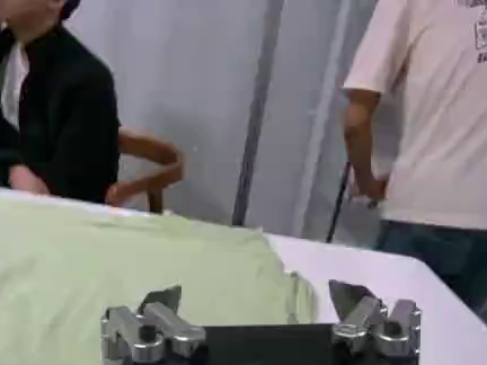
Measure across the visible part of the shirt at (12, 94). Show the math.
Actual span: about 21.4 cm
Edge pixels: (9, 122), (20, 44)
Span in the image = sqrt((20 - 9)^2 + (122 - 44)^2) = 79 px
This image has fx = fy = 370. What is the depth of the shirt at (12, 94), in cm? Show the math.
Distance from the camera = focal length * actual span / span in the image = 370 * 21.4 / 79 = 100.2 cm
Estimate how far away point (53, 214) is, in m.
0.591
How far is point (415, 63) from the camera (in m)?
0.835
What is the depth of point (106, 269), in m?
0.474
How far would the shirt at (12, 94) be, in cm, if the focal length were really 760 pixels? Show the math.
Distance from the camera = focal length * actual span / span in the image = 760 * 21.4 / 79 = 205.9 cm
